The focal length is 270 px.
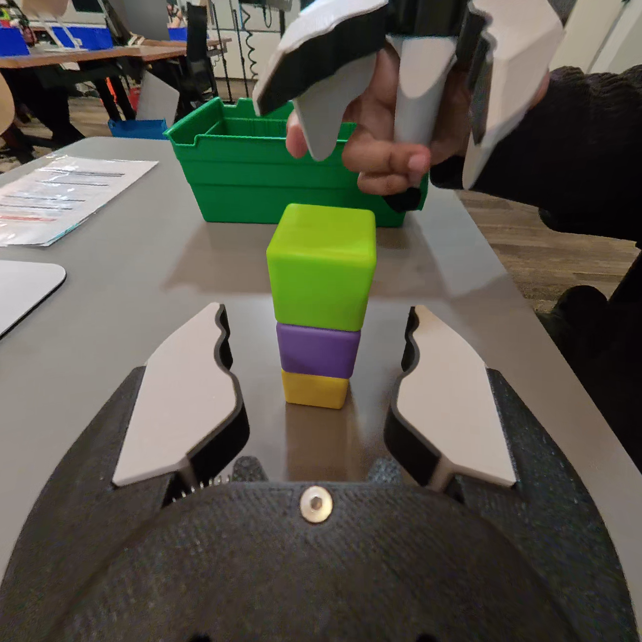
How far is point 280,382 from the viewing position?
0.666 feet

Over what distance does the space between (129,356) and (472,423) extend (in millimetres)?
240

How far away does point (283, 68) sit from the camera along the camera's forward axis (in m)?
0.105

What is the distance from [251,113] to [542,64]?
0.461 meters

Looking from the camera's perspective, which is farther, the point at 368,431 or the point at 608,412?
the point at 608,412

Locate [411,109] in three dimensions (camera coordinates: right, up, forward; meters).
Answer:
(0.052, 0.123, 0.156)

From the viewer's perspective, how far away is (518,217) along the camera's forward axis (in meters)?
1.895

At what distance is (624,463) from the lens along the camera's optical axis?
0.170m

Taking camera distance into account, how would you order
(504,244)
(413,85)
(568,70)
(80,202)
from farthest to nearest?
(504,244)
(80,202)
(568,70)
(413,85)

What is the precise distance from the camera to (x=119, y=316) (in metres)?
0.243

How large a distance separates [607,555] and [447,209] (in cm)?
44.1

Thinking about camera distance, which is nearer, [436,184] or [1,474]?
[1,474]

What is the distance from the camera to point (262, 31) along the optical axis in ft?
14.735

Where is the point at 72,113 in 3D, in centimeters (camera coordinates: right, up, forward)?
(-328.9, 274.1, 355.8)

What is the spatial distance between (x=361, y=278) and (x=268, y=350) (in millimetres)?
140

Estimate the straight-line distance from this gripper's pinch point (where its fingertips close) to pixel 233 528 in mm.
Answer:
108

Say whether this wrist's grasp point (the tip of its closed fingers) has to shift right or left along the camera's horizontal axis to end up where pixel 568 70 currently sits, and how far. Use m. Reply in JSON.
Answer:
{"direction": "right", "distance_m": 0.202}

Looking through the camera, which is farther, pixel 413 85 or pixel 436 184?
pixel 436 184

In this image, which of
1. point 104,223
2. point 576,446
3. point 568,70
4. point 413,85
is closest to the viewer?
point 413,85

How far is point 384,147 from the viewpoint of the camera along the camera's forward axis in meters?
0.176

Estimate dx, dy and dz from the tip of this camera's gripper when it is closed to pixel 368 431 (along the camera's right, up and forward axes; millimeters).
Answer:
(33, -83, 36)

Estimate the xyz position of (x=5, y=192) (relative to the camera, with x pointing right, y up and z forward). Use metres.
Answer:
(-0.470, 0.191, 0.401)

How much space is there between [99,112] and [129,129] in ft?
7.342

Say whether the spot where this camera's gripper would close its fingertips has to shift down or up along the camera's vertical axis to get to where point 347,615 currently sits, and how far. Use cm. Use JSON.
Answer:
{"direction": "down", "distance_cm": 5.1}

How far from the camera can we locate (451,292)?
278 mm

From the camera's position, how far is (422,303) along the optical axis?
10.49 inches

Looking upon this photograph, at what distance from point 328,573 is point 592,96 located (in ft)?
1.177
